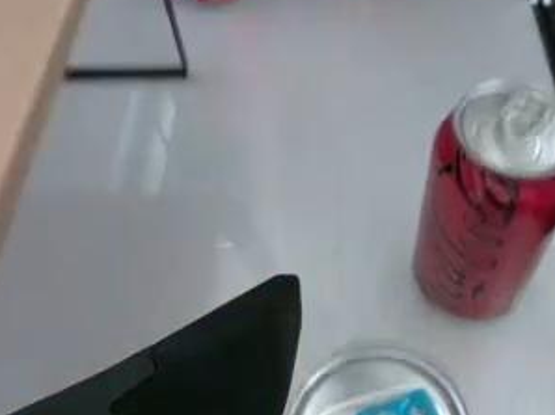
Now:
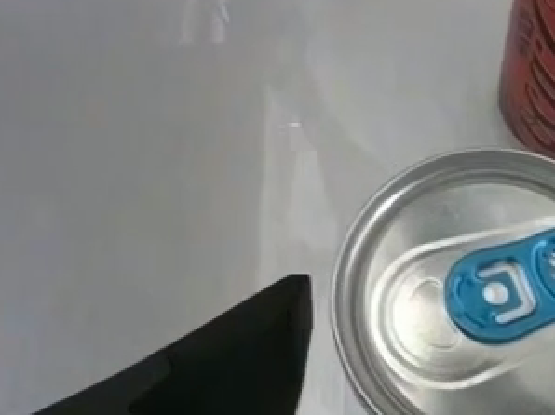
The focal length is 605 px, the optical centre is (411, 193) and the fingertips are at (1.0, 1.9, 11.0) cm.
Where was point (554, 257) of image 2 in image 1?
[413, 409]
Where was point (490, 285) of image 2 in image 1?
out of view
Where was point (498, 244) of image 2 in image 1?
[380, 403]
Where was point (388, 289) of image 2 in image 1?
out of view
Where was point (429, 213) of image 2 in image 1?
[339, 383]
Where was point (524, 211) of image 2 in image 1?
[398, 380]
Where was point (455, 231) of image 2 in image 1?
[355, 395]
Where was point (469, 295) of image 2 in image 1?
out of view
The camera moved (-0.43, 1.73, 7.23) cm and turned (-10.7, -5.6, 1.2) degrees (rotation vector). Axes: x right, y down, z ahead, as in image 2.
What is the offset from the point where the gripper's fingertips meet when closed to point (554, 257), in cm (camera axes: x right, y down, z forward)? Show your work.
Same point in image 1: (413, 409)
Lens distortion: small
Corrected for the turn = (413, 409) rotated by (10.7, 5.6, -1.2) degrees = (474, 288)
Parallax in x = 474 − 554 = -80 px
Pixels from centre = 474 − 411 = 63 px
Depth = (focal length × move right − pixels from centre × move ahead) ÷ parallax = (605 × (-0.43) − 63 × 7.23) ÷ (-80) = (-260.15 − 455.49) ÷ (-80) = -715.64 ÷ (-80) = 8.9 cm
Right of the camera = (x − centre x) × depth ÷ focal length = (554 − 411) × 8.9 ÷ 605 = 2.1 cm
Down from the camera = (y − centre y) × depth ÷ focal length = (257 − 193) × 8.9 ÷ 605 = 0.9 cm
From the fingertips = (right, down, depth) − fingertips = (2.1, 0.9, 8.9) − (1.0, 1.9, 11.0) = (1.1, -1.0, -2.1) cm
Between the fingers? maybe
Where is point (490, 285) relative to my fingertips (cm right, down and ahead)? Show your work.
Same point in image 1: out of view, so can't triangulate
Estimated depth ≈ 9.1 cm
Right of the camera = (x − centre x) × depth ÷ focal length = (490 − 411) × 9.1 ÷ 605 = 1.2 cm
Down from the camera = (y − centre y) × depth ÷ focal length = (285 − 193) × 9.1 ÷ 605 = 1.4 cm
From the fingertips = (right, down, depth) − fingertips = (1.2, 1.4, 9.1) − (1.0, 1.9, 11.0) = (0.2, -0.5, -1.9) cm
Between the fingers? maybe
